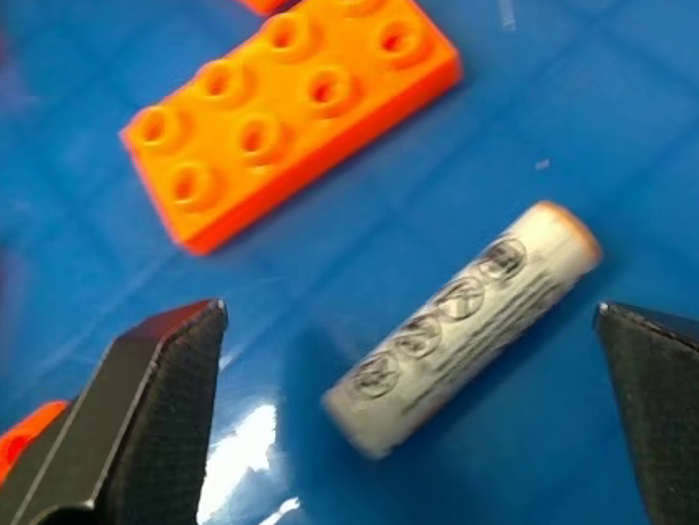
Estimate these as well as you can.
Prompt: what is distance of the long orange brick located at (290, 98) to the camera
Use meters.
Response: approximately 0.128 meters

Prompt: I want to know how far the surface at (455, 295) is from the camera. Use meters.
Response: approximately 0.107 meters

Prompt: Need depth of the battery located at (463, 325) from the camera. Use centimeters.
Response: approximately 10.5 centimeters

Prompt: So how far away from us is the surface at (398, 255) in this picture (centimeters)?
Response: approximately 12.3 centimeters

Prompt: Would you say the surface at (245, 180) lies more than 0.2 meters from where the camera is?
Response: no

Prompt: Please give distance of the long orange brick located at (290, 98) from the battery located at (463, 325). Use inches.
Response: approximately 2.3 inches

